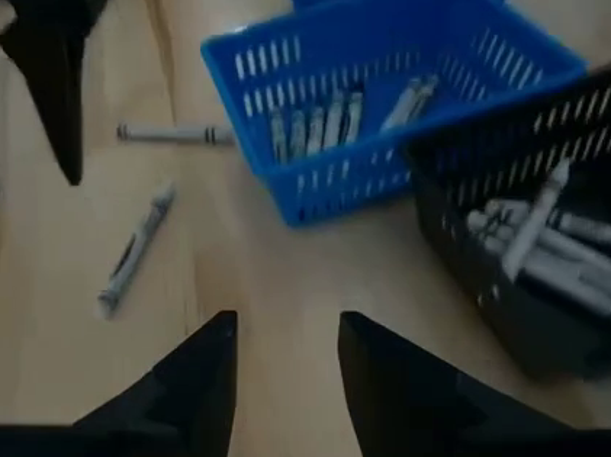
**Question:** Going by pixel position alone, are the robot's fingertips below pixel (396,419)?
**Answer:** No.

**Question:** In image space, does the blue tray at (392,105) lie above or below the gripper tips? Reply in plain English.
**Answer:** The blue tray at (392,105) appears above the gripper tips in the image.

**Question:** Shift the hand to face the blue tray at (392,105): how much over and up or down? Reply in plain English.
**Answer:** Lining up the fingers on the blue tray at (392,105) means moving them 7.5 centimetres right and 4.3 centimetres up.

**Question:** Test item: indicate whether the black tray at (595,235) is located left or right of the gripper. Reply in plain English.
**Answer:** For alignment with the black tray at (595,235), the direction of travel is right.

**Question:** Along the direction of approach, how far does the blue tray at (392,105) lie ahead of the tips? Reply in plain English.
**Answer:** The along-axis distance from the fingertips to the blue tray at (392,105) works out to 20.0 centimetres.

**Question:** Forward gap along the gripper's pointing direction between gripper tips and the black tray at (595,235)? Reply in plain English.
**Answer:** Ignoring sideways offset, the black tray at (595,235) is ahead of the fingertips along the gripper's pointing direction by 10.4 centimetres.

